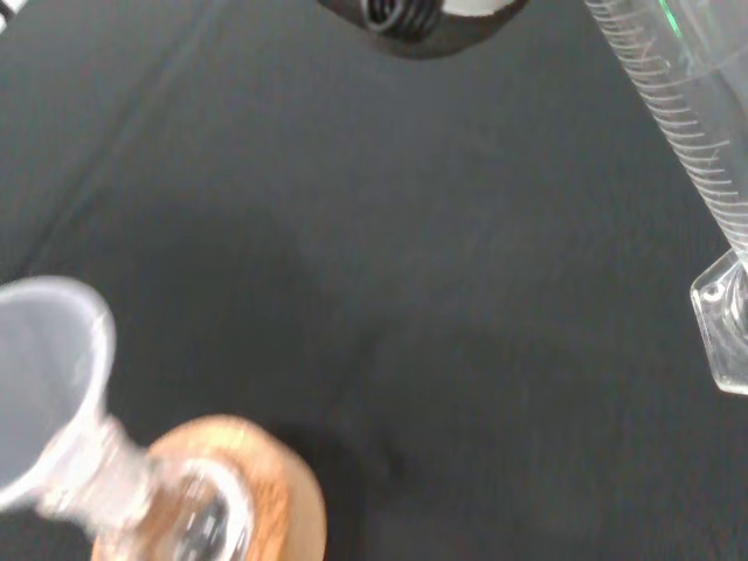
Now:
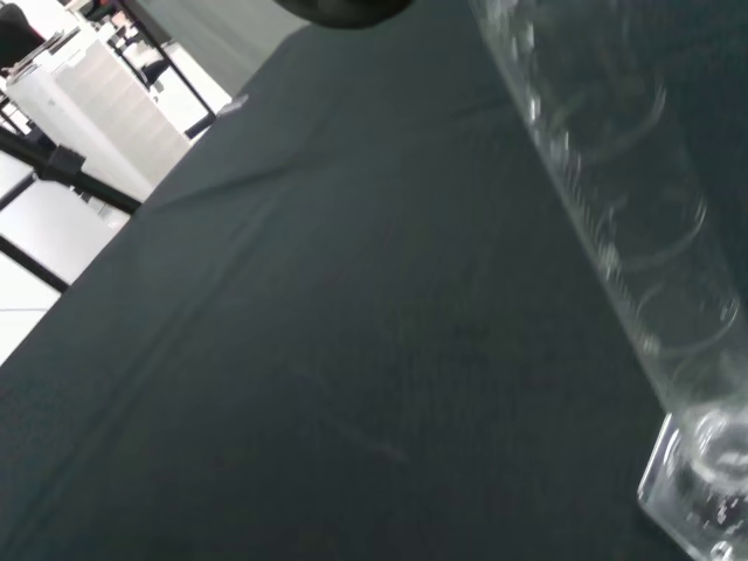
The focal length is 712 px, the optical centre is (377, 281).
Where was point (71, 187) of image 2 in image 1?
out of view
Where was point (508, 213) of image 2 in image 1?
out of view
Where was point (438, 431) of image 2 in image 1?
[527, 131]
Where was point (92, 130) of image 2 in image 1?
out of view
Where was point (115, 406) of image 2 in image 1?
[147, 104]
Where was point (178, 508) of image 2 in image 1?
[252, 193]
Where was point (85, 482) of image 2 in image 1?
[133, 170]
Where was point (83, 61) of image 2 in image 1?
out of view
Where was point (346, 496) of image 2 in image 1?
[436, 182]
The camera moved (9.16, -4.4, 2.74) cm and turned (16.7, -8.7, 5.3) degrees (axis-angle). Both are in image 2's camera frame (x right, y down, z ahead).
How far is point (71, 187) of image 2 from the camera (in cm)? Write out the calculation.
Match in image 1: out of view, so can't triangulate
Estimated depth: about 77.1 cm
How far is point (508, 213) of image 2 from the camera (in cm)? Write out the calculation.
Match in image 1: out of view, so can't triangulate
Estimated depth: about 37.9 cm
